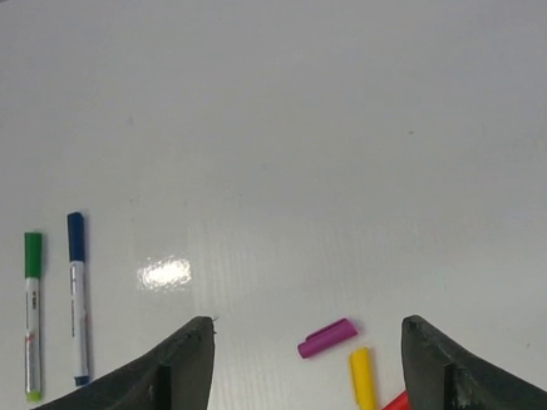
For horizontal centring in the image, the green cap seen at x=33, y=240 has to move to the right.
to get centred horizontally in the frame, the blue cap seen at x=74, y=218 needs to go right.
